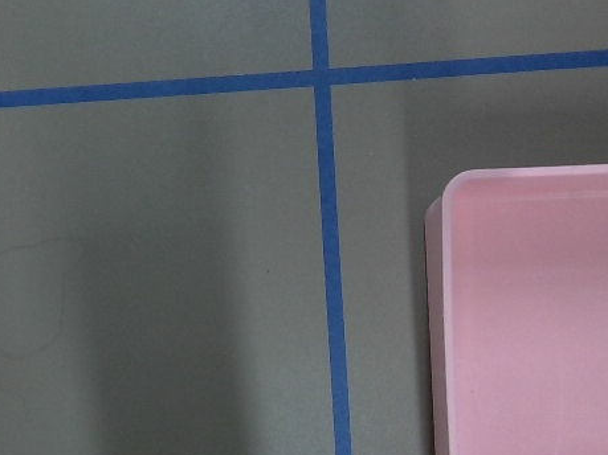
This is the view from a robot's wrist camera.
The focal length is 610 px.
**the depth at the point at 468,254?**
36.9 cm.

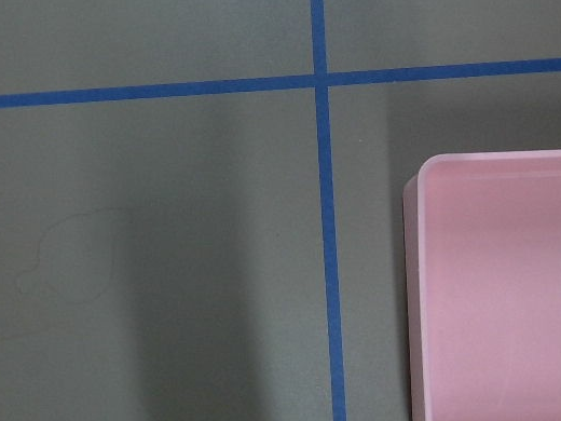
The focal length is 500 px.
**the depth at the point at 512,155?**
26.9 cm.

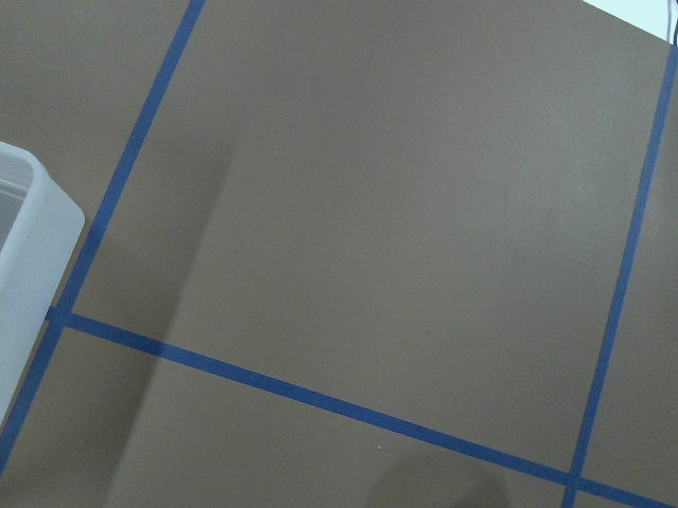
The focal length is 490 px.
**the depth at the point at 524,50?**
41.6 cm.

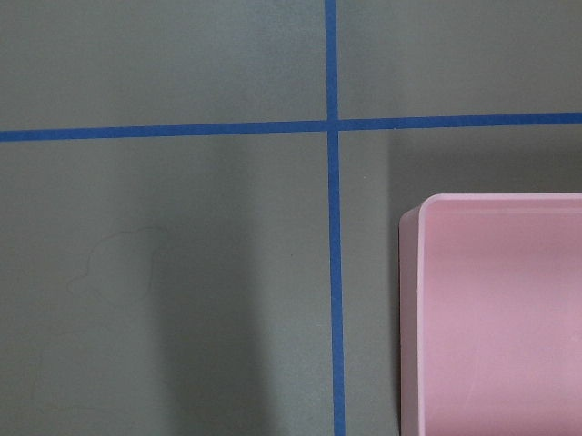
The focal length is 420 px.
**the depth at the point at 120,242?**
38.8 cm.

